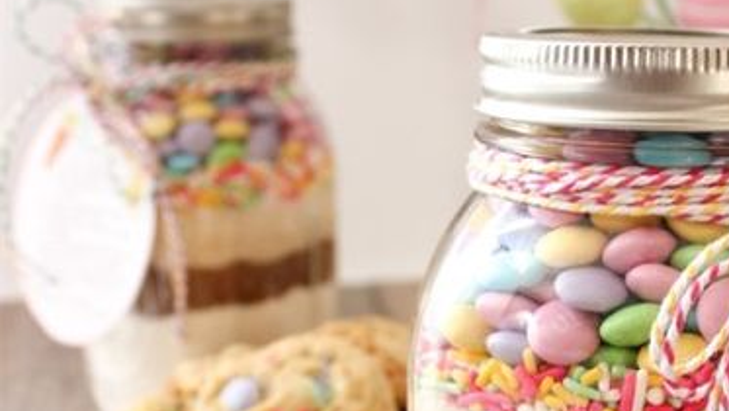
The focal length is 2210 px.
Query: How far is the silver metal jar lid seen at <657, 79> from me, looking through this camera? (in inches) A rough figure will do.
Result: The z-distance from the camera to the silver metal jar lid seen at <657, 79> is 17 in.
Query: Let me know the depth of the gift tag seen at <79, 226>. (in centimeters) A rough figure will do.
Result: From the lens, the gift tag seen at <79, 226> is about 68 cm away.
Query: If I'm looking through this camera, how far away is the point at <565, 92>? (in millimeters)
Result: Measured from the camera, the point at <565, 92> is 448 mm away.
